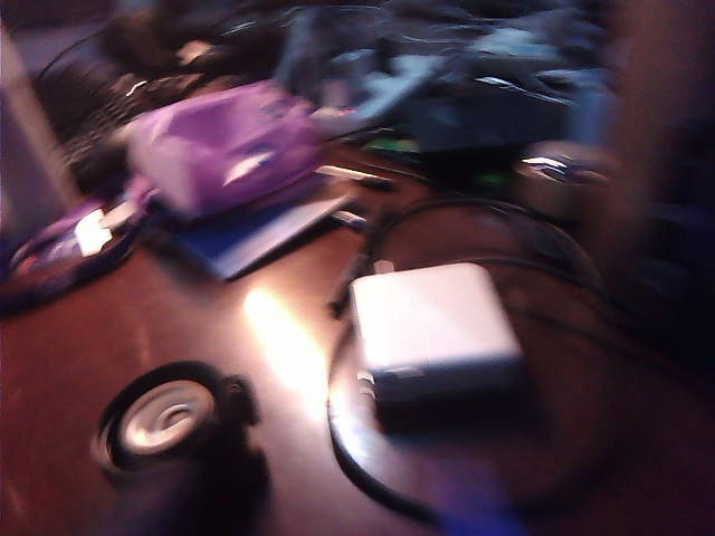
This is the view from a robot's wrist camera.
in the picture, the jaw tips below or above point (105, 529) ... above
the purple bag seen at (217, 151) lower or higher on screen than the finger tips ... higher
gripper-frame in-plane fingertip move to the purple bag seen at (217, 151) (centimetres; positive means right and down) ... [-12, 5]
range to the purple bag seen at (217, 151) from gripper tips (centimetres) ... 36
